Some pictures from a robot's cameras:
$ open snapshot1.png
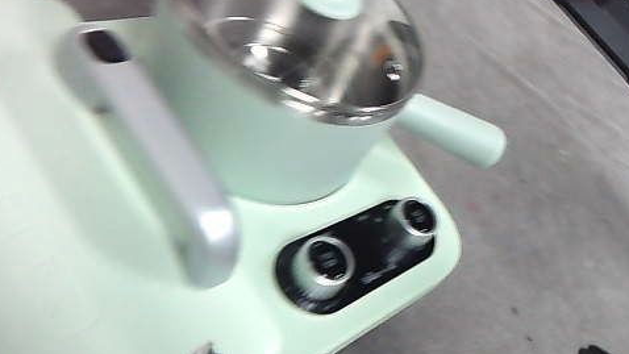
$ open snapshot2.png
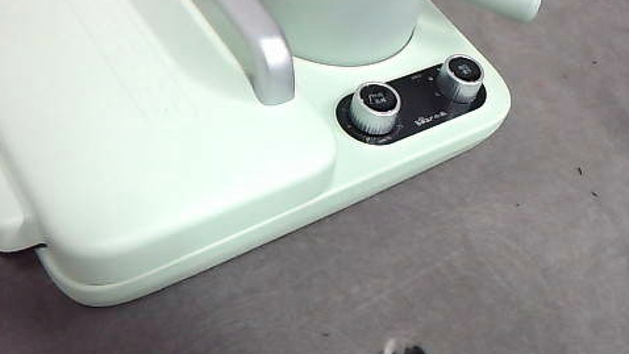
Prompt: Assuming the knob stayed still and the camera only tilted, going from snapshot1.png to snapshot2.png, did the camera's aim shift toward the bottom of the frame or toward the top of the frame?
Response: toward the bottom of the frame

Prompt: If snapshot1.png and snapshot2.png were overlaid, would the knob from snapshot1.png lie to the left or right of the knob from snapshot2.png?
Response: left

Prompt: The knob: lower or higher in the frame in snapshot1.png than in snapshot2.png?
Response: lower

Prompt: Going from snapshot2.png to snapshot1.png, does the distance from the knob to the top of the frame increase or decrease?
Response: increase

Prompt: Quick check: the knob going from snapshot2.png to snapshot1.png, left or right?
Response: left

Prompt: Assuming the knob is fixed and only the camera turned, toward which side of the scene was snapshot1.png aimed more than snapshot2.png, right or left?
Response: right

